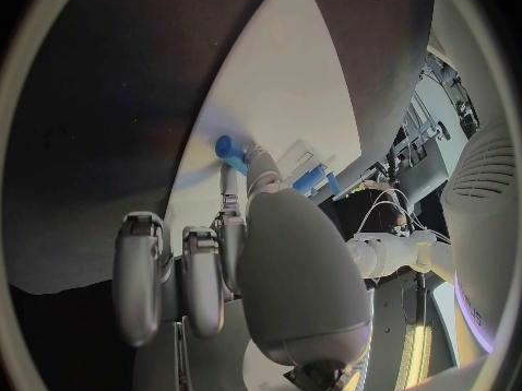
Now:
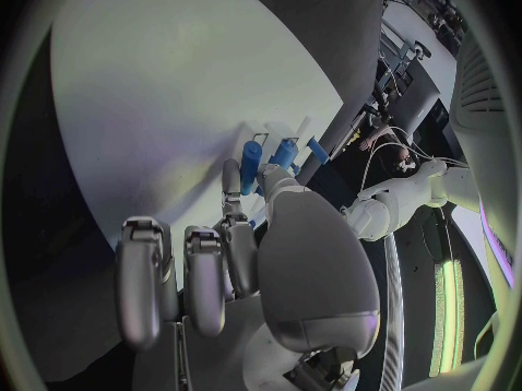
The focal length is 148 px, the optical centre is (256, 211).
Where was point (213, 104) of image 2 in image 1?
[295, 119]
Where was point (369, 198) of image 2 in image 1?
[363, 241]
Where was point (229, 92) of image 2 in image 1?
[305, 117]
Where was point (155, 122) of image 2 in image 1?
[266, 110]
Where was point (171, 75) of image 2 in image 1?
[289, 91]
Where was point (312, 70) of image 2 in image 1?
[351, 123]
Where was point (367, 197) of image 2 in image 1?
[361, 239]
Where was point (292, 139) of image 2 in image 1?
[323, 165]
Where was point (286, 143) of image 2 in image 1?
[319, 167]
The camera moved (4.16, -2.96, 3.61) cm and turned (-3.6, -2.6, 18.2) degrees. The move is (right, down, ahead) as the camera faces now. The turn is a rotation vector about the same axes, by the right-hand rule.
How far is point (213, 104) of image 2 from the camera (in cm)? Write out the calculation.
Match in image 1: (295, 119)
Lens distortion: too large to triangulate
Depth by eye ≈ 7.6 cm
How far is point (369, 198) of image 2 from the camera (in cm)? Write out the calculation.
Match in image 1: (363, 241)
Lens distortion: too large to triangulate
Depth by eye ≈ 30.8 cm
